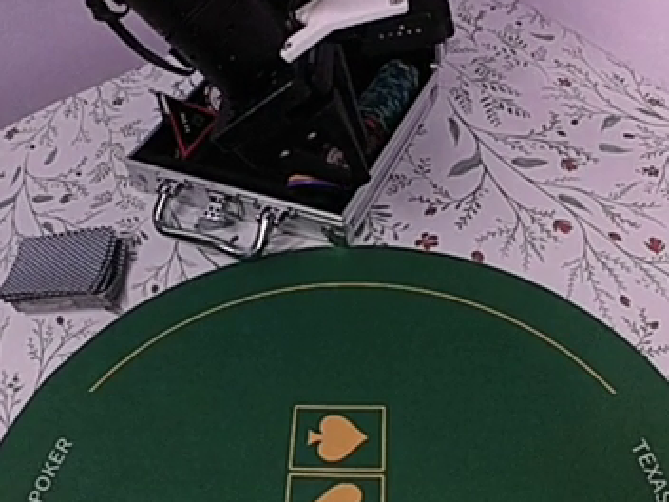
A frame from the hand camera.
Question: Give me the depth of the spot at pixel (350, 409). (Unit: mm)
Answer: 384 millimeters

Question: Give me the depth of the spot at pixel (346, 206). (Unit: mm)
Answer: 461 millimeters

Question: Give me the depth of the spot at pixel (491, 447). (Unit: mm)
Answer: 357 millimeters

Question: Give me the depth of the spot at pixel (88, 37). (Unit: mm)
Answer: 692 millimeters

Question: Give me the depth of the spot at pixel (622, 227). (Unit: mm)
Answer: 464 millimeters

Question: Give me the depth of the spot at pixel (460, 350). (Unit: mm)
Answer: 404 millimeters

